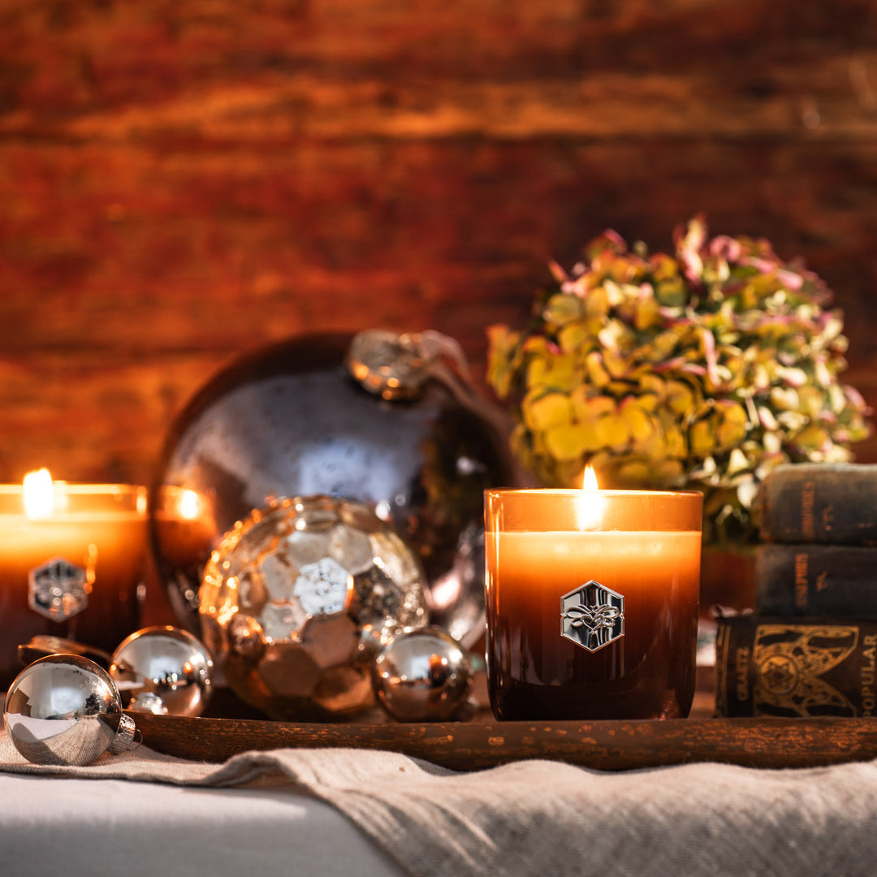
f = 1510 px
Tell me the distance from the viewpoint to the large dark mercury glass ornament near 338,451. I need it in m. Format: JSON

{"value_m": 0.74}

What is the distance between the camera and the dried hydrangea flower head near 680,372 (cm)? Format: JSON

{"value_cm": 73}

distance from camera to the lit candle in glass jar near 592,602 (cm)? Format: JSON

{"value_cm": 55}

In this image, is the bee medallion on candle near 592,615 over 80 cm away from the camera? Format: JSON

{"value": false}

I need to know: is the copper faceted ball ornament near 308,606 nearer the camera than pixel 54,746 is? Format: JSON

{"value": false}

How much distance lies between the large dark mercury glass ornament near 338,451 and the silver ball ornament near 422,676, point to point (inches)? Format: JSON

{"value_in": 7}

